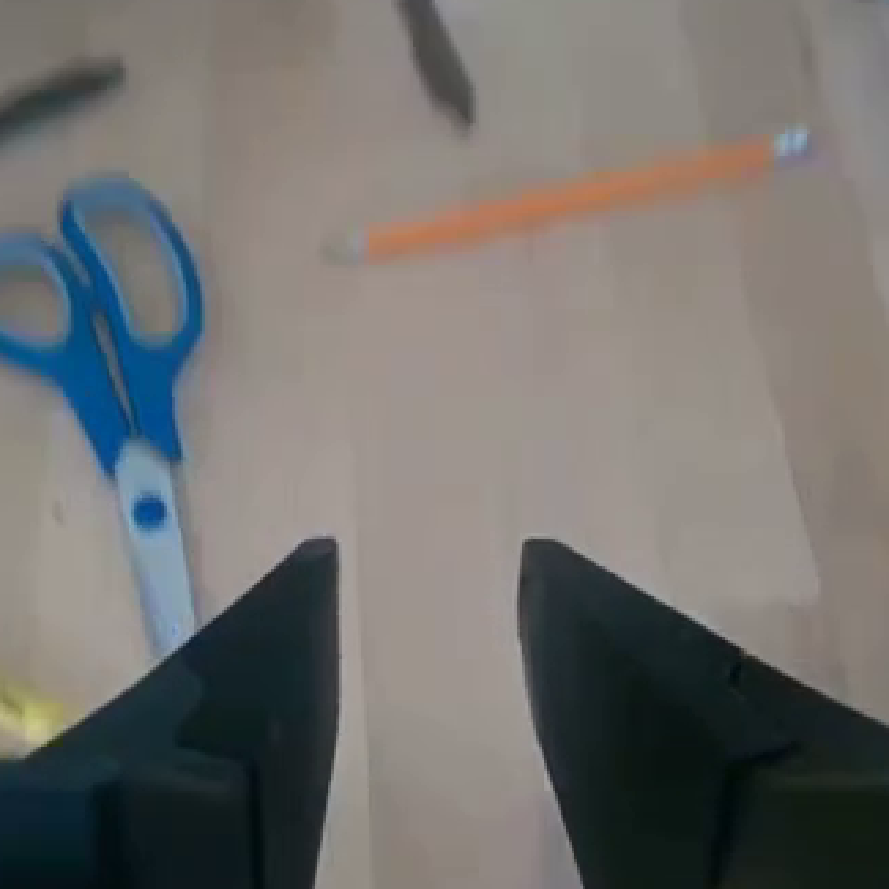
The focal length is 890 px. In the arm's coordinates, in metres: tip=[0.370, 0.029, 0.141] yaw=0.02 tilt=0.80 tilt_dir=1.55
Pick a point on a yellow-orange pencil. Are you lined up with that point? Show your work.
Yellow-orange pencil: at (739, 162)
Spot straight below the gripper: (366, 752)
Gap right in the image ≈ 0.141 m
Gap up in the image ≈ 0.209 m
Image right, in the arm's axes = (cos(yaw), sin(yaw)) = (cos(0.02), sin(0.02)) = (1.000, 0.020)
Image up, in the arm's axes = (-sin(yaw), cos(yaw)) = (-0.020, 1.000)
Move = gap right * image right + gap up * image up = 0.141 * (1.000, 0.020) + 0.209 * (-0.020, 1.000) = (0.137, 0.212) m
New position = tip + move = (0.370, 0.029) + (0.137, 0.212) = (0.507, 0.241) m
Distance to move = sqrt(0.137^2 + 0.212^2) = 0.252 m
Lined up (within 0.02 m)? 0.252 >= 0.02, so no
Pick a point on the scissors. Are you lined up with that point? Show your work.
Scissors: at (124, 422)
Spot straight below the gripper: (366, 752)
Gap right in the image ≈ -0.073 m
Gap up in the image ≈ 0.093 m
Image right, in the arm's axes = (cos(yaw), sin(yaw)) = (cos(0.02), sin(0.02)) = (1.000, 0.020)
Image up, in the arm's axes = (-sin(yaw), cos(yaw)) = (-0.020, 1.000)
Move = gap right * image right + gap up * image up = -0.073 * (1.000, 0.020) + 0.093 * (-0.020, 1.000) = (-0.075, 0.092) m
New position = tip + move = (0.370, 0.029) + (-0.075, 0.092) = (0.295, 0.121) m
Distance to move = sqrt((-0.075)^2 + 0.092^2) = 0.119 m
Lined up (within 0.02 m)? 0.119 >= 0.02, so no
